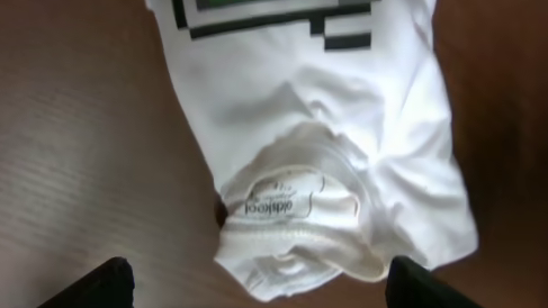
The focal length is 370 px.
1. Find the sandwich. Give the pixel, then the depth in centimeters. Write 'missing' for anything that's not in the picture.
missing
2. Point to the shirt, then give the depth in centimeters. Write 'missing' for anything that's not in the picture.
<317, 135>, 21.9 cm
